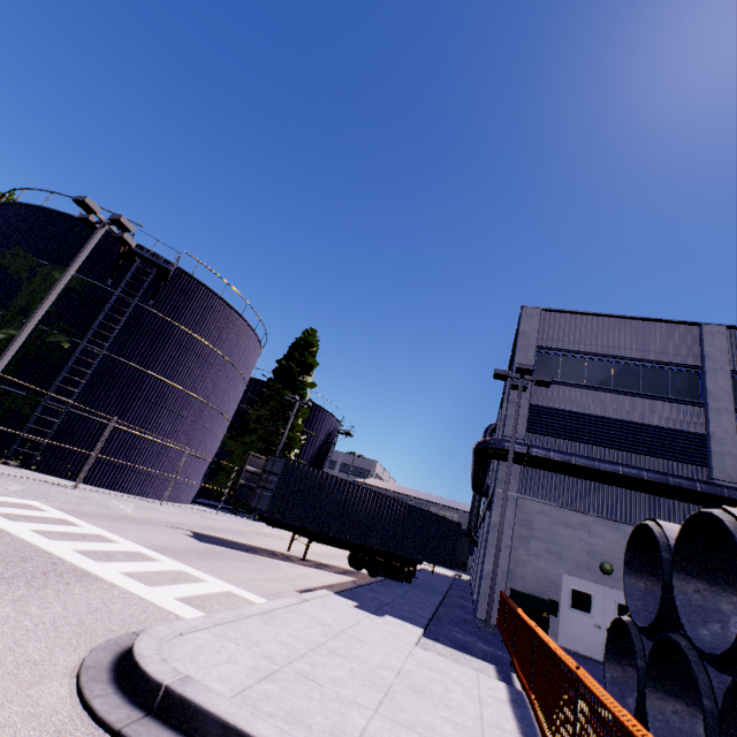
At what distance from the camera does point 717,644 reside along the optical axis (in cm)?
514

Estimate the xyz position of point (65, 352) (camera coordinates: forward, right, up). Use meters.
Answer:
(17.78, -14.64, 0.75)

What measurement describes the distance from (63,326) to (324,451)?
27953 mm

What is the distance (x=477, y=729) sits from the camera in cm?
470

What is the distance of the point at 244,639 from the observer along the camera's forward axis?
5.18 m

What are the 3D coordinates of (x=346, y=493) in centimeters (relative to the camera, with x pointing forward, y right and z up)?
(1686, -103, -572)

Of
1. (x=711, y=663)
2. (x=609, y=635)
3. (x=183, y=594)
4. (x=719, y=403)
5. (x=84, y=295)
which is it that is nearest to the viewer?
(x=711, y=663)

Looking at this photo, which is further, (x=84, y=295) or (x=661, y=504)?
(x=84, y=295)

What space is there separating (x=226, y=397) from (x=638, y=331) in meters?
24.5

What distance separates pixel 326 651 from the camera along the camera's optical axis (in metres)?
5.72

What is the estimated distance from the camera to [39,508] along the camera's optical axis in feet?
34.2

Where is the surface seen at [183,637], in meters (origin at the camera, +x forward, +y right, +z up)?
(4.66, -2.34, -3.40)

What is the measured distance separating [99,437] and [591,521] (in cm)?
2289

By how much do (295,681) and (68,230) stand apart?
77.8 ft

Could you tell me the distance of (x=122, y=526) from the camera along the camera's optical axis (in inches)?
452

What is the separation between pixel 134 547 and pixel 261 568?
4.03 m

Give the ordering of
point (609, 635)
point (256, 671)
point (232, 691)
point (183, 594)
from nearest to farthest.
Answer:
point (232, 691) < point (256, 671) < point (183, 594) < point (609, 635)

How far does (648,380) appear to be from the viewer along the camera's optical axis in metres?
17.4

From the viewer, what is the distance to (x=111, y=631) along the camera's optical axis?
15.8 feet

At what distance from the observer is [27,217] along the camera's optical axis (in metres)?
19.5

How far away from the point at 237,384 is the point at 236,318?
15.9 ft

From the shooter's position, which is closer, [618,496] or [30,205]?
[618,496]

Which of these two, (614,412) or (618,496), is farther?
(614,412)
